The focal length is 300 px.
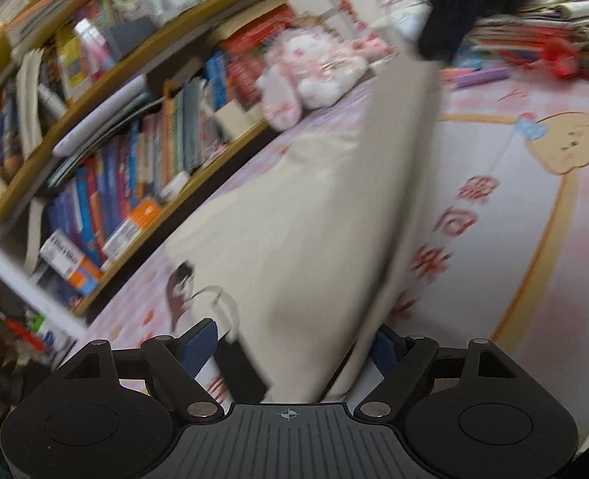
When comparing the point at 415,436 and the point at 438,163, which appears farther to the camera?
the point at 438,163

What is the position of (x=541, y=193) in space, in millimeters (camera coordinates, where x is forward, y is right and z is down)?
(138, 158, -31)

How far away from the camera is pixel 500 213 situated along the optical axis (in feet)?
0.493

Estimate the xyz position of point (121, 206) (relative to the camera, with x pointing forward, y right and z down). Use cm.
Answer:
(55.2, -36.9, -7.4)

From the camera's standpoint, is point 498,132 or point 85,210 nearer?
point 498,132

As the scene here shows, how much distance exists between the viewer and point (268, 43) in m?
0.563

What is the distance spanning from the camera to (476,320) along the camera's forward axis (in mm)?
121

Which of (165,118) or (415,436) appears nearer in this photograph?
(415,436)

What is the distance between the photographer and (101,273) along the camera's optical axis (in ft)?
1.743

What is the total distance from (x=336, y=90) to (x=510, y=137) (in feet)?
1.183

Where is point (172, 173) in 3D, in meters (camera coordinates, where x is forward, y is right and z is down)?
(0.584, -0.259, -0.142)

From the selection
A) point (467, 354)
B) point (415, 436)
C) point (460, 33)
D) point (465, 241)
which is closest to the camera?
point (415, 436)

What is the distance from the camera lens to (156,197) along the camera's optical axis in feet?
1.896

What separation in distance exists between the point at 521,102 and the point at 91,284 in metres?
0.741

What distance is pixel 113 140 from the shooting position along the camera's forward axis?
0.504 metres

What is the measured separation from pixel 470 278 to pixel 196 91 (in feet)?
2.015

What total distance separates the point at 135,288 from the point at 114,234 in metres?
0.143

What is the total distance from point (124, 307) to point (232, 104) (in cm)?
43.4

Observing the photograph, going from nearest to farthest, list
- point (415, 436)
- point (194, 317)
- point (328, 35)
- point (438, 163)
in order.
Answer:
point (415, 436), point (438, 163), point (194, 317), point (328, 35)

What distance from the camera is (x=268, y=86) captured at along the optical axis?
1.702 ft

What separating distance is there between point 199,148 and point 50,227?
1.276 ft

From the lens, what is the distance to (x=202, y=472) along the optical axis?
3.9 cm

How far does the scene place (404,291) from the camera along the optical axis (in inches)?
6.29
